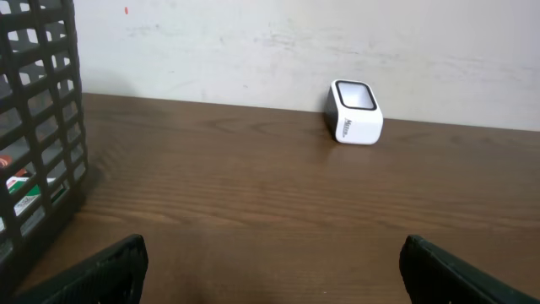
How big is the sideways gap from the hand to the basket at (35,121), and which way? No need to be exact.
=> 18 centimeters to the left.
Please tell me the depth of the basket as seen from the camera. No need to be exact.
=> About 20 centimeters.
